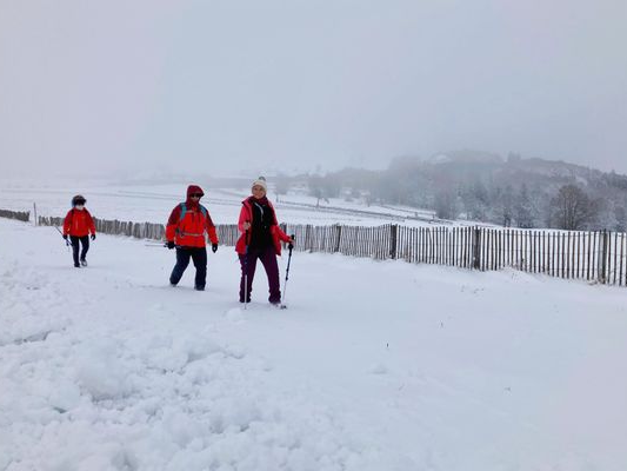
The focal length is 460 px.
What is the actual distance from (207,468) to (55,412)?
3.62 feet

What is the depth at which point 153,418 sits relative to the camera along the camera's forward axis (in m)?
2.91

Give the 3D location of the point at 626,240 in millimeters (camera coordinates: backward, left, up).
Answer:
(-11614, -7936, -136)

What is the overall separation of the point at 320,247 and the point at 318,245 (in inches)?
9.2

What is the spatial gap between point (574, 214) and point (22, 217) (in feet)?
209

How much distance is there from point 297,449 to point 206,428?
577mm

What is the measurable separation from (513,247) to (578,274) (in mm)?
1931

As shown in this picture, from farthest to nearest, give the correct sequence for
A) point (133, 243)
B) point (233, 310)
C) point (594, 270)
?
point (133, 243) → point (594, 270) → point (233, 310)

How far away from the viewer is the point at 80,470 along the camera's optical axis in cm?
233

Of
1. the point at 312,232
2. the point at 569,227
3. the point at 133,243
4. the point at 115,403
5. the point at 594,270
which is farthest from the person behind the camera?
the point at 569,227

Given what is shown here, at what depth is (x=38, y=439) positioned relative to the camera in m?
2.58

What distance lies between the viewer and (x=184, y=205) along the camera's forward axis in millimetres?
8543

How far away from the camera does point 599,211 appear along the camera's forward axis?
7367 centimetres

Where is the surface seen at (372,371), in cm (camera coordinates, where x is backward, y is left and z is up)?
(-427, -54, -126)

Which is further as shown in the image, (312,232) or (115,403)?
(312,232)

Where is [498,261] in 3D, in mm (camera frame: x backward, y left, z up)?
(-14054, -5649, -812)

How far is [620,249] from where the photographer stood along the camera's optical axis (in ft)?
38.4

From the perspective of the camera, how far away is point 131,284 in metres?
8.59

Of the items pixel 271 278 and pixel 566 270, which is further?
pixel 566 270

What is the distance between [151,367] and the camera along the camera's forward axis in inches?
146

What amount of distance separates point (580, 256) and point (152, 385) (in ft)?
43.4

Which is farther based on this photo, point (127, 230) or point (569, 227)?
point (569, 227)

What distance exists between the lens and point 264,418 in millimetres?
3006
